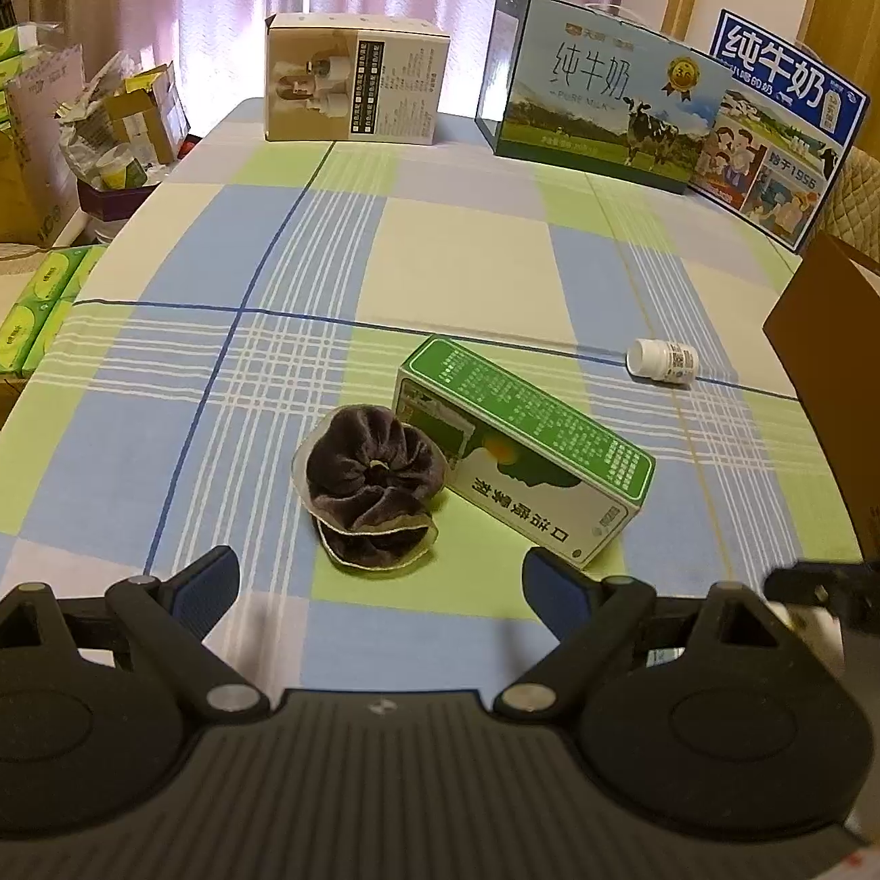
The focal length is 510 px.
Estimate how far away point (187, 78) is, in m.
1.16
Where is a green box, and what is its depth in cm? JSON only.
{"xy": [529, 459], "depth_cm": 19.5}
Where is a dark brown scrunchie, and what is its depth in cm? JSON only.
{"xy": [371, 472], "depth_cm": 19.9}
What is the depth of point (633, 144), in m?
0.47
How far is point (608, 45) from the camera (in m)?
0.38
